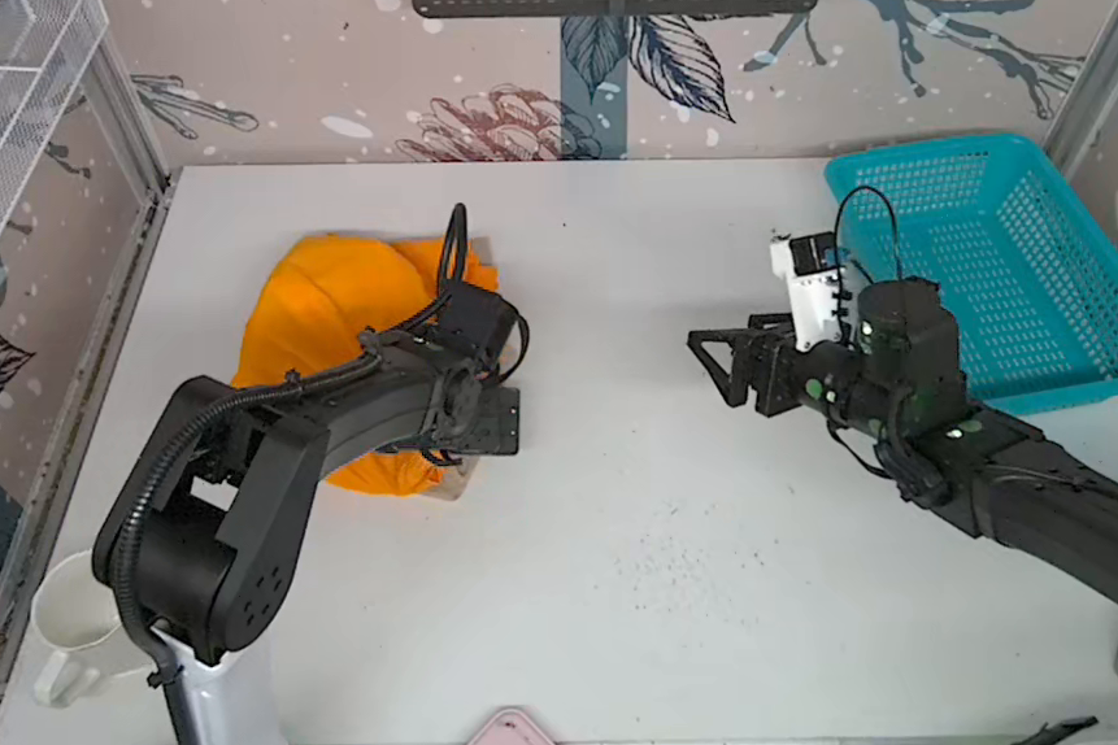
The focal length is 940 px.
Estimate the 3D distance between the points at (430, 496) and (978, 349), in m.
0.621
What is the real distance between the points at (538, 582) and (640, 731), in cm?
15.6
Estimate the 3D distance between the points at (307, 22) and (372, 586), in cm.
63.1
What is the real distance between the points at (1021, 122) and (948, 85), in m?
0.129
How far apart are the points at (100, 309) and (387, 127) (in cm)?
41.6
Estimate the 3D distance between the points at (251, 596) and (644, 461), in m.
0.527
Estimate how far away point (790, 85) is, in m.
1.187
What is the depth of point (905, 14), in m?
1.106
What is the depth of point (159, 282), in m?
1.130
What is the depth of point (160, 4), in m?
1.088
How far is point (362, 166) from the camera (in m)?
1.266
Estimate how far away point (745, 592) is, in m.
0.885
